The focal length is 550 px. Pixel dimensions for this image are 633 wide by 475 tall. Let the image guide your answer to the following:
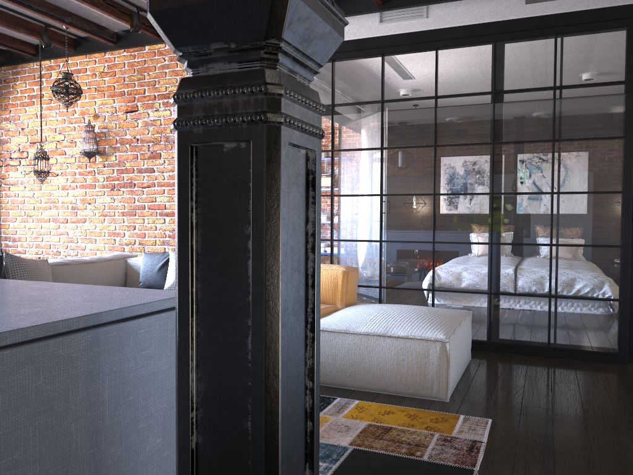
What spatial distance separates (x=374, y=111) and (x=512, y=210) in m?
1.34

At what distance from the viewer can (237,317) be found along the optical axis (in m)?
0.67

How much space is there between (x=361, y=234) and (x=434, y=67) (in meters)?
1.42

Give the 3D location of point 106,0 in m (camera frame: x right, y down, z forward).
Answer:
(-1.65, -1.89, 4.31)

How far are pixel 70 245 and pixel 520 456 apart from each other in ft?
15.4

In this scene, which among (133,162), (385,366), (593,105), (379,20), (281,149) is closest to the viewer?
(281,149)

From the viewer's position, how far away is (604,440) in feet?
8.09

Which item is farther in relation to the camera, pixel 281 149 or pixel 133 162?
pixel 133 162

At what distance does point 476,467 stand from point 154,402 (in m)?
1.65

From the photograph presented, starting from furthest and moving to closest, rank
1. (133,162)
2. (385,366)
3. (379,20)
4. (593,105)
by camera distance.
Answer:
(133,162), (379,20), (593,105), (385,366)

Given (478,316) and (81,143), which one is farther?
(81,143)

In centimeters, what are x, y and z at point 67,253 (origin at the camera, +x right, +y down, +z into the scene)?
(-251, 12, 551)

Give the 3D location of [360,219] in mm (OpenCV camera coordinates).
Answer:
(364, -179, 4513)

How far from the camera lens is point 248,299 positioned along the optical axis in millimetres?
661

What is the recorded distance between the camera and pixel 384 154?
14.5 ft

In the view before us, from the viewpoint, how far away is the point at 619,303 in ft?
12.5

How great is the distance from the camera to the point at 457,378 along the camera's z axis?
10.7 feet

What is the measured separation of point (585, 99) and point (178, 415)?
395cm

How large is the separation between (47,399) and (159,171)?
4.50 meters

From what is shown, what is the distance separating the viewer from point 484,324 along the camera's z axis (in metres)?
4.16

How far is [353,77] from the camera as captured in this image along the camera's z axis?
4.49 meters

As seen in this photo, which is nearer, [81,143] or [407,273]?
[407,273]

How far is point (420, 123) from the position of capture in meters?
4.30
